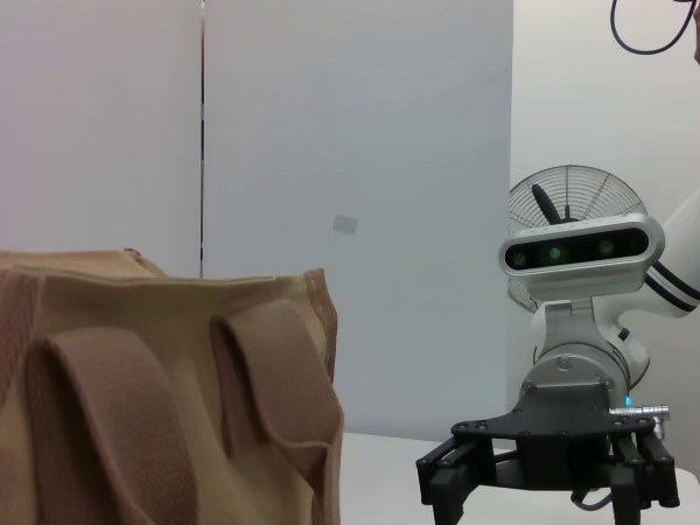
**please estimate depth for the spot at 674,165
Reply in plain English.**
The distance from the camera to the spot at 674,165 is 213.9 cm.

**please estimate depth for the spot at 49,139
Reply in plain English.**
The distance from the camera to the spot at 49,139 is 67.6 cm.

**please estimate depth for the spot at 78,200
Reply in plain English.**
The distance from the camera to the spot at 78,200 is 71.8 cm.

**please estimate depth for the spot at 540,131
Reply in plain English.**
The distance from the camera to the spot at 540,131 is 223.0 cm.

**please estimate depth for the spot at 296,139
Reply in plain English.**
The distance from the camera to the spot at 296,139 is 93.1 cm.

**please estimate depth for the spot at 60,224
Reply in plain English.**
The distance from the camera to the spot at 60,224 is 69.1 cm.

